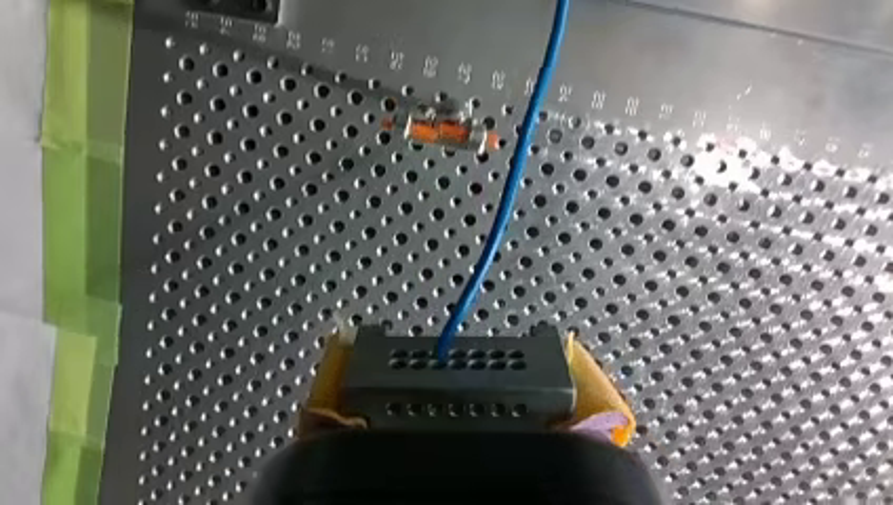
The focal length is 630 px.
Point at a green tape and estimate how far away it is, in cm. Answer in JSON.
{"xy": [87, 24], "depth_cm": 36.9}
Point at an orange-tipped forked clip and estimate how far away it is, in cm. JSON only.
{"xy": [460, 133], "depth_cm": 22.4}
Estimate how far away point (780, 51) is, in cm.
36.0
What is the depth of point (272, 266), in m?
0.405
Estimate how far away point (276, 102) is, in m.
0.377
